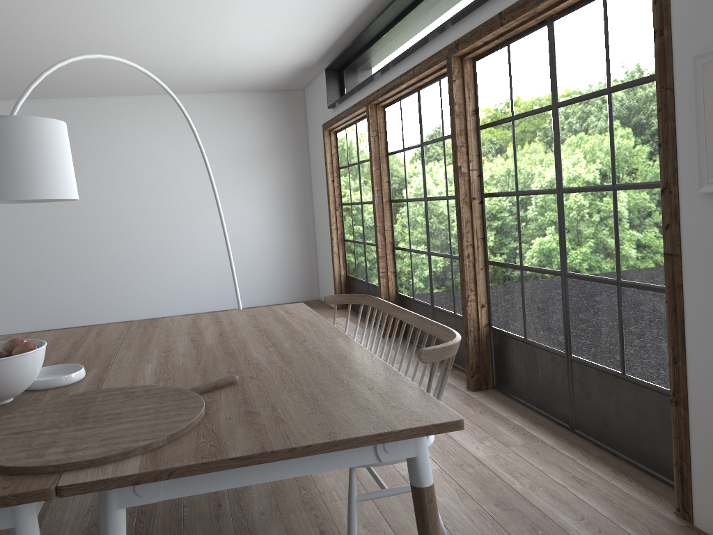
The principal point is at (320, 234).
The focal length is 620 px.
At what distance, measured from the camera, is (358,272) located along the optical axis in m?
6.98

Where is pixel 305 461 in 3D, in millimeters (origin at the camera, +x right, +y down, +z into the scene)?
(-36, 548, 1487)

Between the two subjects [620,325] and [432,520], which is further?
[620,325]

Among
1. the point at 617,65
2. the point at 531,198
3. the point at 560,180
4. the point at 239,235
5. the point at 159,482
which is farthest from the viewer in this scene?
the point at 239,235

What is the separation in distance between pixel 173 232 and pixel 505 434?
5.59 meters

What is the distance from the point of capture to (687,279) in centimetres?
223

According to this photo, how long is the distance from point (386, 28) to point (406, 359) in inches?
111

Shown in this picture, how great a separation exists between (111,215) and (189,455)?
6.82 meters

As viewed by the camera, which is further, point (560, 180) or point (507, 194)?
point (507, 194)

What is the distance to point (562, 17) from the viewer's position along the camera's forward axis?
303cm

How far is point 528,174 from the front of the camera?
343 centimetres

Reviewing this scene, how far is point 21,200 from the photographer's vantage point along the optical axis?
2.48 m

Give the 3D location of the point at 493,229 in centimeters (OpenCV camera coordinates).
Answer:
(108, -3, 387)

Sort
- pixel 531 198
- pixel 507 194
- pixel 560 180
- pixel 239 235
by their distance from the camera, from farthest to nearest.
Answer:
pixel 239 235 → pixel 507 194 → pixel 531 198 → pixel 560 180

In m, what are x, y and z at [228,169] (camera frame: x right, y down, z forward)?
(-1.22, -0.85, 8.07)

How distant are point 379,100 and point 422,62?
109 cm

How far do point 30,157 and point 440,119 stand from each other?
3090 millimetres

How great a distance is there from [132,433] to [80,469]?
6.5 inches

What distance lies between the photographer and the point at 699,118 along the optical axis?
209cm

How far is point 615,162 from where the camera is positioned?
2751mm

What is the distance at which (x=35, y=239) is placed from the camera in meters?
7.57

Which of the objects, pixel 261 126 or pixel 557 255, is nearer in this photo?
pixel 557 255

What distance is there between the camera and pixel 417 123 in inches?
194
